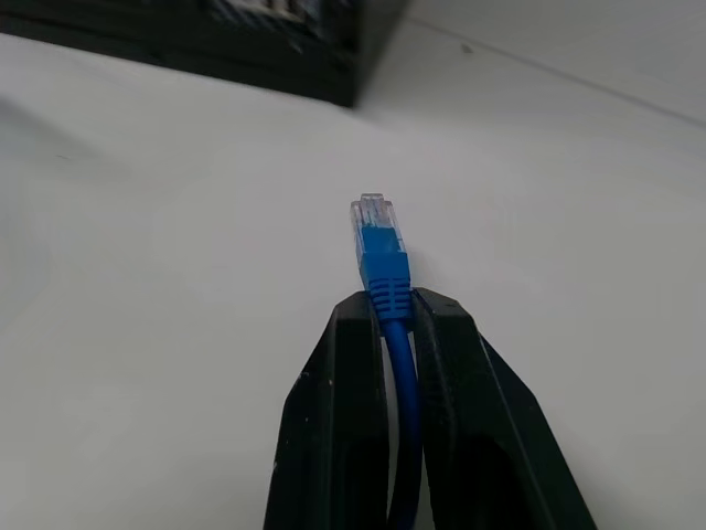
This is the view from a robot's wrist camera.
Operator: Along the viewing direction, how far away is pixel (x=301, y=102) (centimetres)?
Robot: 19.5 cm
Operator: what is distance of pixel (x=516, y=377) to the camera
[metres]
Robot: 0.070 m
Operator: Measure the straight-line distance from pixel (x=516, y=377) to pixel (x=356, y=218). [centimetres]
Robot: 5.9 cm
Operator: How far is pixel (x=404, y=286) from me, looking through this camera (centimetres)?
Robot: 9.7 cm
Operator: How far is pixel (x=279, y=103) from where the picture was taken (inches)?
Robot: 7.7 in
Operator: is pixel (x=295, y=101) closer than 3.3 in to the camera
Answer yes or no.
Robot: no
